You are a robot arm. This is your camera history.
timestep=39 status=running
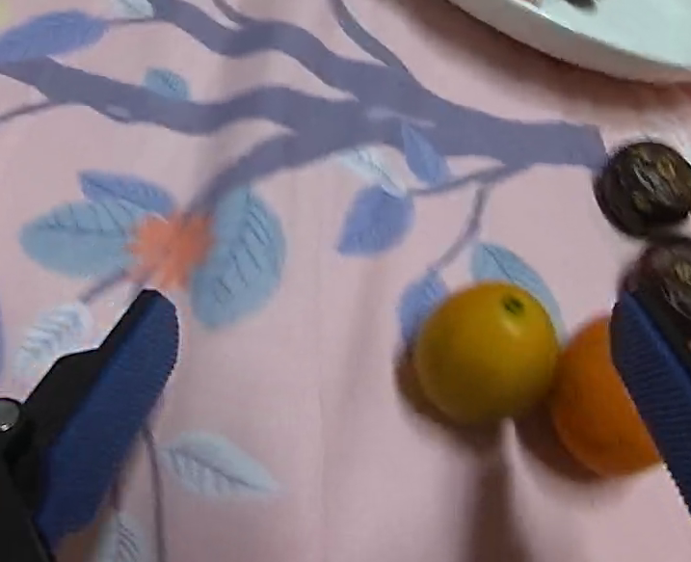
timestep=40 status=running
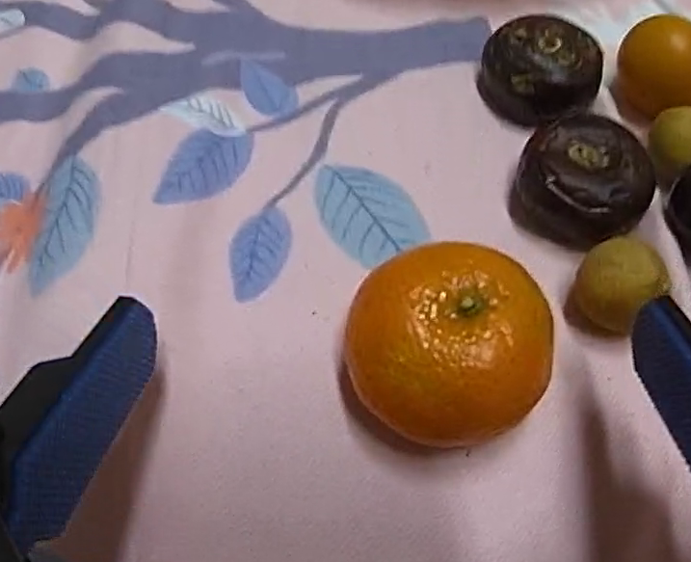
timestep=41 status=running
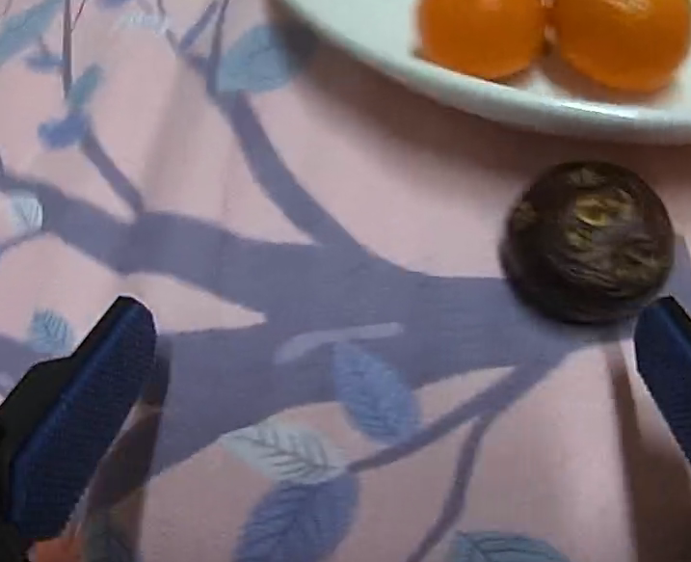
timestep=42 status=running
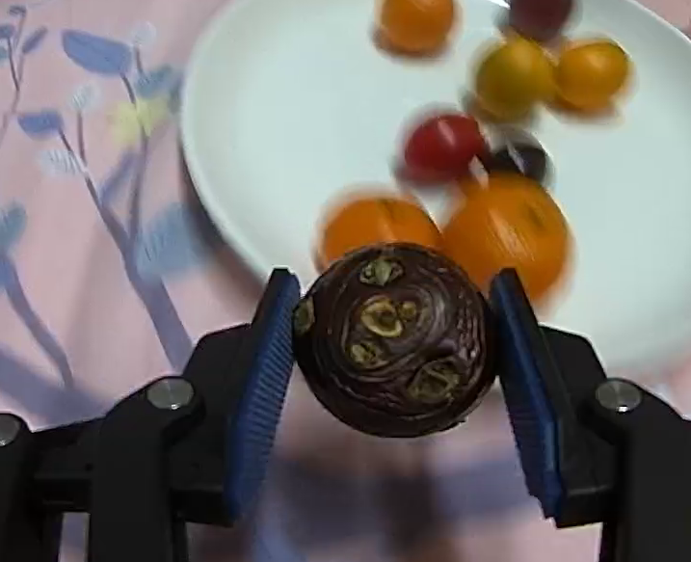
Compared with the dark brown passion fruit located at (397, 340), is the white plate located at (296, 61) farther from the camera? Yep
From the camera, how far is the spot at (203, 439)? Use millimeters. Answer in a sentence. Measured from the camera, the spot at (203, 439) is 83 mm away.
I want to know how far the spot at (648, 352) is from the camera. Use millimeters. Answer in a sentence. In camera coordinates, the spot at (648, 352) has a depth of 163 mm.
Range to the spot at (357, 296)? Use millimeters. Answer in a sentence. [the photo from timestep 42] The estimated depth of the spot at (357, 296) from the camera is 114 mm.
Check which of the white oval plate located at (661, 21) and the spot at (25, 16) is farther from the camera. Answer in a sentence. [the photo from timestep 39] Seen from the camera, of the white oval plate located at (661, 21) and the spot at (25, 16) the further one is the white oval plate located at (661, 21).
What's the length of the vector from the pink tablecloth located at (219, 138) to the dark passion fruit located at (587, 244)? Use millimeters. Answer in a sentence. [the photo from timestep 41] The vector from the pink tablecloth located at (219, 138) to the dark passion fruit located at (587, 244) has a length of 113 mm.
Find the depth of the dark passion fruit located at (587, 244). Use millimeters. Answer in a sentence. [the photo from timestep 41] The dark passion fruit located at (587, 244) is at a depth of 123 mm.
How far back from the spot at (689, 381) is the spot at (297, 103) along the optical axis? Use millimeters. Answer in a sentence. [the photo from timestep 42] The distance from the camera to the spot at (297, 103) minus the distance to the spot at (689, 381) comes out to 60 mm.
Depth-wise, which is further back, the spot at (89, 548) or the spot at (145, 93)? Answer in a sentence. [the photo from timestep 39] Of the pair the spot at (89, 548) and the spot at (145, 93), the one farther out is the spot at (145, 93).
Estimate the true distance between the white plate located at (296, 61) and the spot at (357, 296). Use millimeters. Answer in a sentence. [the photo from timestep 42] Measured point to point, the white plate located at (296, 61) and the spot at (357, 296) are 186 mm apart.
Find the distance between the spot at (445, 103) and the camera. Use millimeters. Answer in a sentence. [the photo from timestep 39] The estimated depth of the spot at (445, 103) from the camera is 218 mm.
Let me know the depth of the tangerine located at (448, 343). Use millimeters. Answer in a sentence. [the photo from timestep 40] The camera depth at the tangerine located at (448, 343) is 114 mm.
